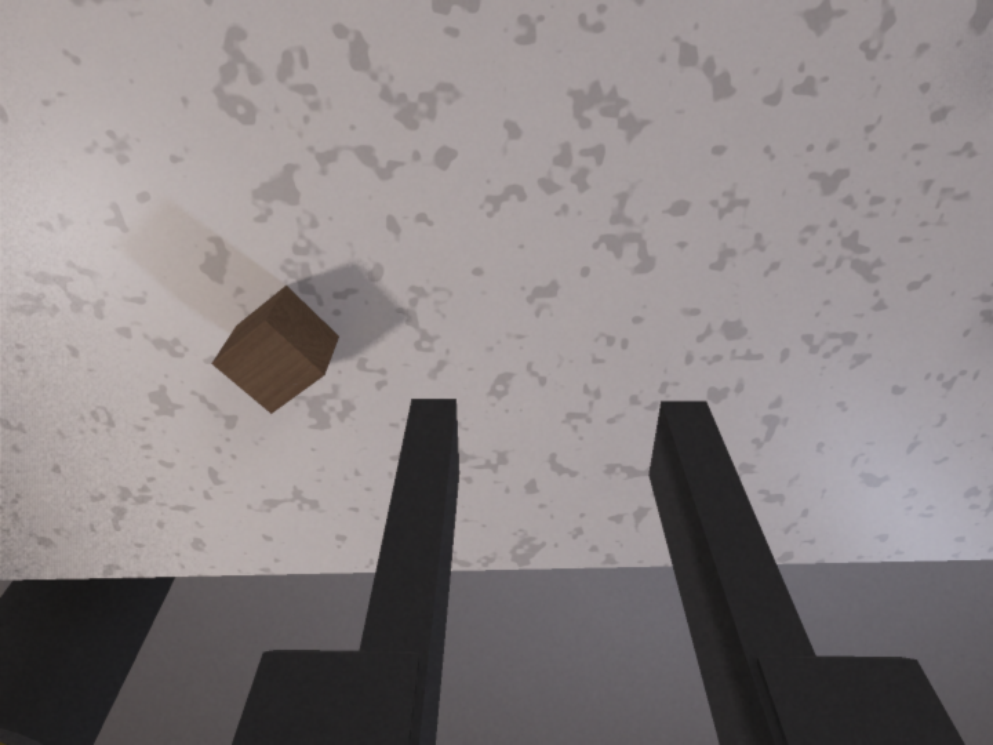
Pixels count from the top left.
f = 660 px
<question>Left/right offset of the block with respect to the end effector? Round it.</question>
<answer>About 8cm left, I think.</answer>
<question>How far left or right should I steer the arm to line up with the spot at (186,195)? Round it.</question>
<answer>Roughly 11cm left.</answer>
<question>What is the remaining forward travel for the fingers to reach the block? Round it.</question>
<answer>The block is 8cm ahead.</answer>
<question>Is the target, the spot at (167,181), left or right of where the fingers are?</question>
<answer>Hmm, left.</answer>
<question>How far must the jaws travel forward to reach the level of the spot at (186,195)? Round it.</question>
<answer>Roughly 10cm.</answer>
